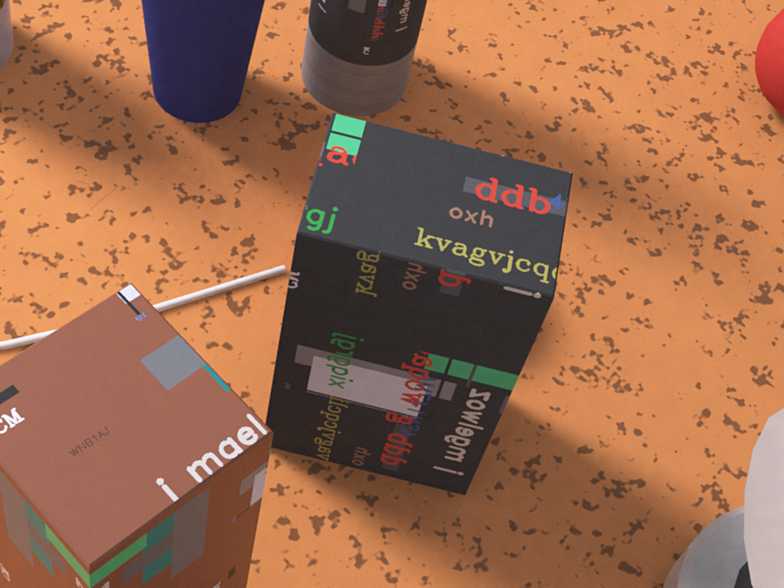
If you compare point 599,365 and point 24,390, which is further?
point 599,365

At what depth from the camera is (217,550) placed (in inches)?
18.54

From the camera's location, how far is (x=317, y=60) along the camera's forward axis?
74.3cm

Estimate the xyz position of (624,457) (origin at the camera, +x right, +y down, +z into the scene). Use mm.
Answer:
(112, 79, 667)

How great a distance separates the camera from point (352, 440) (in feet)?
2.04

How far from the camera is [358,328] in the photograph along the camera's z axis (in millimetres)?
547

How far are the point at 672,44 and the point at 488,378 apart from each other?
355 mm

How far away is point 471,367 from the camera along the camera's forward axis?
554 millimetres

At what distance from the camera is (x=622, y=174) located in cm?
76.8

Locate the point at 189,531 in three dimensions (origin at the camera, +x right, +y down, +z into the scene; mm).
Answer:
(-64, 75, 436)

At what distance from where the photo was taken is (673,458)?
67.1 cm

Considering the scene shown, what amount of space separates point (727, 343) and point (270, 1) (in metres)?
0.32

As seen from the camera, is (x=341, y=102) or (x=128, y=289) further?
(x=341, y=102)

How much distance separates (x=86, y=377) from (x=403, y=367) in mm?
168

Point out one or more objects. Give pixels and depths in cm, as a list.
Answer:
- box (413, 302): 52.5 cm

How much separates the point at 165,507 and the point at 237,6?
12.89 inches

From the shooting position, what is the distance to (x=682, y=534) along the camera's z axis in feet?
2.13

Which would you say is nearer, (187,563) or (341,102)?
(187,563)
